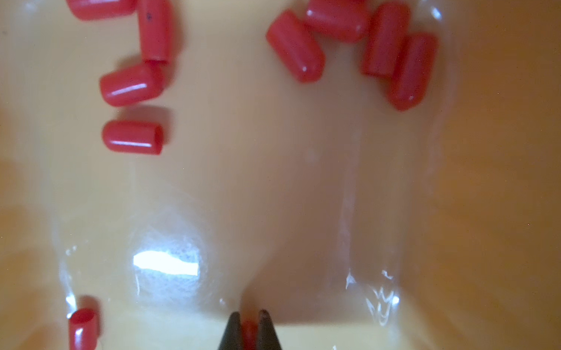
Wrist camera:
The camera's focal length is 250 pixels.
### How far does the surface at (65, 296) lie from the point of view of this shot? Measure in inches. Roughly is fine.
That's 3 inches.

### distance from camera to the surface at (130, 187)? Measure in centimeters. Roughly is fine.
8 centimeters.

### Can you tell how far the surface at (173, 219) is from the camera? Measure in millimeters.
87 millimeters or so.

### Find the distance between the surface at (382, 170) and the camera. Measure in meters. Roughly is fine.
Maybe 0.09 meters.

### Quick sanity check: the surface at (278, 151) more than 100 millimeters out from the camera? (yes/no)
no

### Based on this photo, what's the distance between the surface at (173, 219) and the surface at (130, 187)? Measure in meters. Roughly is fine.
Estimated: 0.02 meters.

